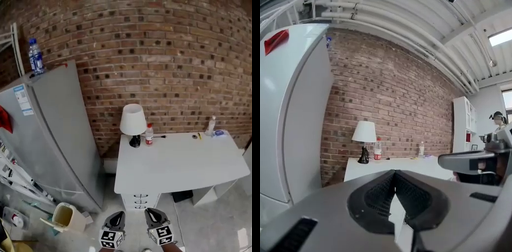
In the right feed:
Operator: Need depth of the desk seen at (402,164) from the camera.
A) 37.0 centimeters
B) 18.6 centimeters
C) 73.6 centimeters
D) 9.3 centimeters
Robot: C
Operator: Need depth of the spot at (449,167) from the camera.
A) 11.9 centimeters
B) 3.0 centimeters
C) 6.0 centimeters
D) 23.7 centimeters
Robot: A
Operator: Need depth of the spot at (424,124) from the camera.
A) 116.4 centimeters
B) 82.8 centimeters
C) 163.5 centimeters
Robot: A
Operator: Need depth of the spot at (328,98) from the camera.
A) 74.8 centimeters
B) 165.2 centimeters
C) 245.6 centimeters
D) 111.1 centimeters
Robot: A
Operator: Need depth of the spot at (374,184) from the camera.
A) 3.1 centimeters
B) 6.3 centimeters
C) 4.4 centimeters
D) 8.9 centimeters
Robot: B
